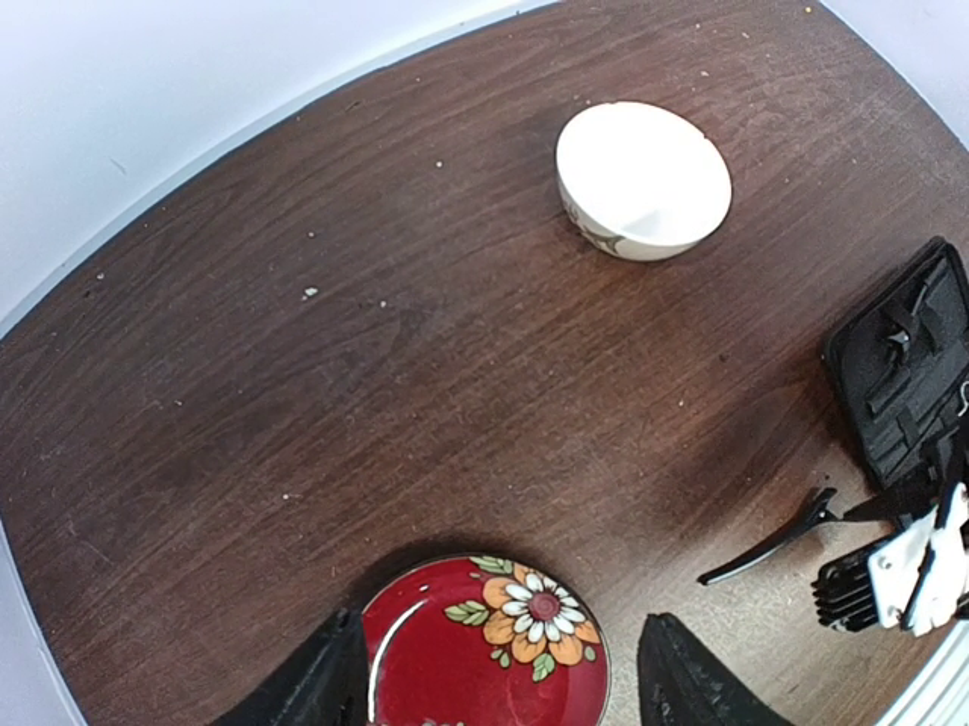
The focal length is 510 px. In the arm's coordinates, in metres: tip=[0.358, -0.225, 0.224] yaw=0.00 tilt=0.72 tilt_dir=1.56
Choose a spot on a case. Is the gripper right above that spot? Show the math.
Case: at (897, 359)
Where the gripper would land: (499, 570)
Gap right in the picture ≈ 0.308 m
Gap up in the picture ≈ 0.132 m
Picture right, in the arm's axes = (cos(yaw), sin(yaw)) = (cos(0.00), sin(0.00)) = (1.000, 0.000)
Picture up, in the arm's axes = (-sin(yaw), cos(yaw)) = (0.000, 1.000)
Move = gap right × picture right + gap up × picture up = 0.308 × (1.000, 0.000) + 0.132 × (0.000, 1.000) = (0.308, 0.132) m
Goal = tip + move = (0.358, -0.225) + (0.308, 0.132) = (0.666, -0.093) m
Distance to move = √(0.308² + 0.132²) = 0.335 m
Lined up (within 0.02 m)? 0.335 ≥ 0.02, so no
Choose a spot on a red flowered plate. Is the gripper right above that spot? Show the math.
Red flowered plate: at (479, 642)
Where the gripper would land: (499, 570)
Gap right in the picture ≈ -0.012 m
Gap up in the picture ≈ -0.046 m
Picture right, in the arm's axes = (cos(yaw), sin(yaw)) = (cos(0.00), sin(0.00)) = (1.000, 0.000)
Picture up, in the arm's axes = (-sin(yaw), cos(yaw)) = (0.000, 1.000)
Move = gap right × picture right + gap up × picture up = -0.012 × (1.000, 0.000) + (-0.046) × (0.000, 1.000) = (-0.012, -0.046) m
Goal = tip + move = (0.358, -0.225) + (-0.012, -0.046) = (0.346, -0.271) m
Distance to move = √((-0.012)² + (-0.046)²) = 0.048 m
Lined up (within 0.02 m)? 0.048 ≥ 0.02, so no
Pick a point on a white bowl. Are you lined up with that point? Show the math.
White bowl: at (644, 182)
Where the gripper would land: (499, 570)
Gap right in the picture ≈ 0.105 m
Gap up in the picture ≈ 0.264 m
Picture right, in the arm's axes = (cos(yaw), sin(yaw)) = (cos(0.00), sin(0.00)) = (1.000, 0.000)
Picture up, in the arm's axes = (-sin(yaw), cos(yaw)) = (0.000, 1.000)
Move = gap right × picture right + gap up × picture up = 0.105 × (1.000, 0.000) + 0.264 × (0.000, 1.000) = (0.105, 0.264) m
Goal = tip + move = (0.358, -0.225) + (0.105, 0.264) = (0.463, 0.039) m
Distance to move = √(0.105² + 0.264²) = 0.284 m
Lined up (within 0.02 m)? 0.284 ≥ 0.02, so no
